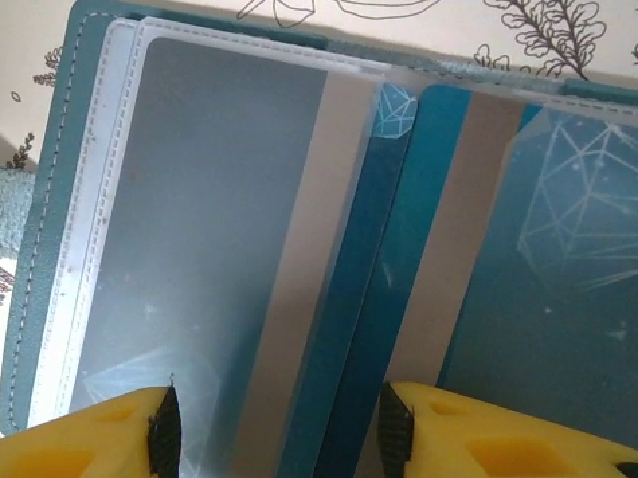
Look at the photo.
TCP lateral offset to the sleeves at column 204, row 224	1.5 centimeters to the left
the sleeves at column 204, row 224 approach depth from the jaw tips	2.3 centimeters
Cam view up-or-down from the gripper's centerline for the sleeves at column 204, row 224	Up
